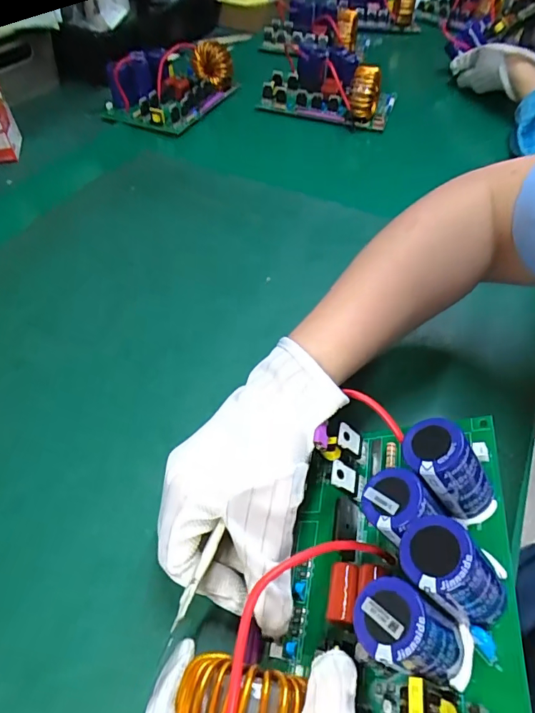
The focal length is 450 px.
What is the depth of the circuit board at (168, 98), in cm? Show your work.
Opposite edges: (104, 106), (236, 86)
Actual span: about 19.8 cm
Span in pixels = sqrt((236 - 104)^2 + (106 - 86)^2) = 134 px
Depth = focal length * actual span / span in pixels = 450 * 19.8 / 134 = 66.5 cm
